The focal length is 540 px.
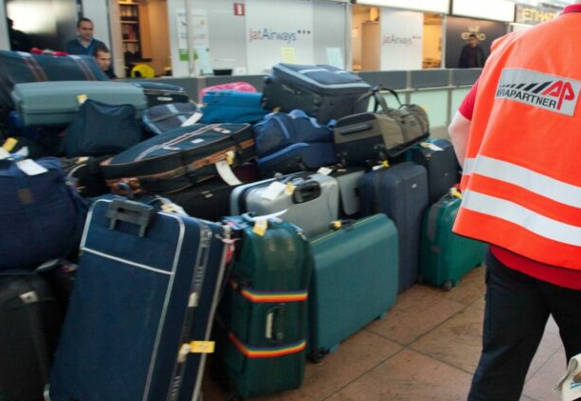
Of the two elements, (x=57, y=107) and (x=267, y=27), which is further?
(x=267, y=27)

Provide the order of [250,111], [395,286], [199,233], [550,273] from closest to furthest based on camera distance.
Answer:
[550,273] < [199,233] < [395,286] < [250,111]

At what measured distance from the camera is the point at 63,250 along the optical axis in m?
2.41

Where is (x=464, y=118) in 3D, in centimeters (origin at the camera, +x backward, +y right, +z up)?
(-160, 52, 24)

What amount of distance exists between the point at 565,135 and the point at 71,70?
3.33 m

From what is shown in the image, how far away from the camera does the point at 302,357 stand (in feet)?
7.30

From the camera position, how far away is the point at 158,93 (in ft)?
13.4

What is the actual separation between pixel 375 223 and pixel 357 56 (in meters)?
9.76

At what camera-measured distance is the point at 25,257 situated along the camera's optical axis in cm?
229

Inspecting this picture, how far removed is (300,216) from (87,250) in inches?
38.1

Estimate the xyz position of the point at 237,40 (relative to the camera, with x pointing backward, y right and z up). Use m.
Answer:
(-8.33, -0.81, 2.43)

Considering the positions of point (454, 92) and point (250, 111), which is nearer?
point (250, 111)

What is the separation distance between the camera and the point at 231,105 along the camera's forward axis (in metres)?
3.68

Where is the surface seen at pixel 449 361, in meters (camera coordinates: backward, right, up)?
(-2.49, 0.75, -0.76)

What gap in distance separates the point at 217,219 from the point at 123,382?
1.13 m

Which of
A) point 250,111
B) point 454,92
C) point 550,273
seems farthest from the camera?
point 454,92

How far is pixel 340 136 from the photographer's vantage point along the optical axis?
10.3ft

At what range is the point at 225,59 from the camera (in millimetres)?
8265

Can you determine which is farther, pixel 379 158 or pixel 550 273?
pixel 379 158

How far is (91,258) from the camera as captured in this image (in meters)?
2.03

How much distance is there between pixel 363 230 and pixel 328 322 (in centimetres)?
50

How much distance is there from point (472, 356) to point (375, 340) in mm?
475

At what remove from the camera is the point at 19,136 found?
11.2 ft
